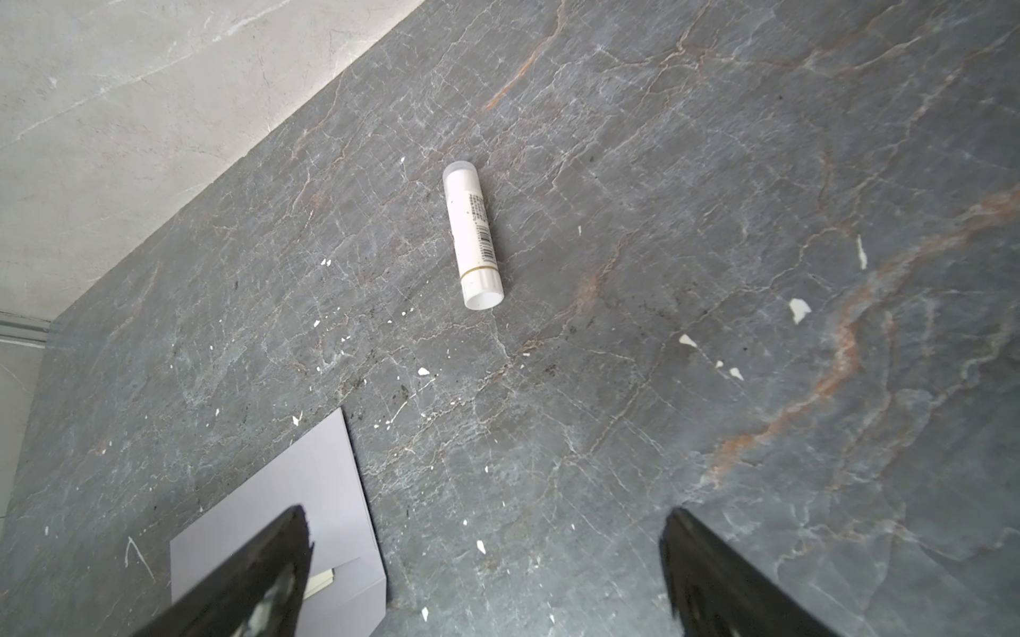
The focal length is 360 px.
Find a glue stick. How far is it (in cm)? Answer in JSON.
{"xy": [474, 237], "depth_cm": 22.6}
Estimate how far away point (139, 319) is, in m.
0.458
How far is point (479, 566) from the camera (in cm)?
19.8
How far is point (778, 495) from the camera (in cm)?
15.2
